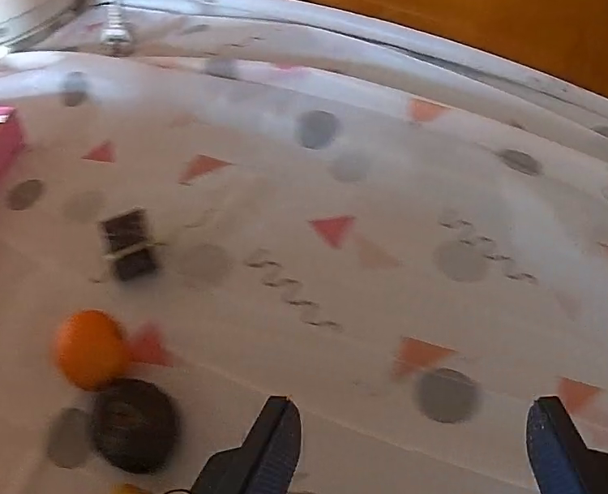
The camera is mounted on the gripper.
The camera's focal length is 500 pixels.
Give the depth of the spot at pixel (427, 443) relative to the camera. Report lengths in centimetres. 21 cm or so.
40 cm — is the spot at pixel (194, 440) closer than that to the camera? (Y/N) Y
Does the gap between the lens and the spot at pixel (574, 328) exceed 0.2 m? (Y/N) Y
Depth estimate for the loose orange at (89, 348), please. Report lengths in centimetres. It's about 21 cm away.
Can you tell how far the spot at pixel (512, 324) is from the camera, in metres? Somewhere near 0.25 m.
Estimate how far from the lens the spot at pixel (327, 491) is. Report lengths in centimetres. Its depth is about 20 cm.
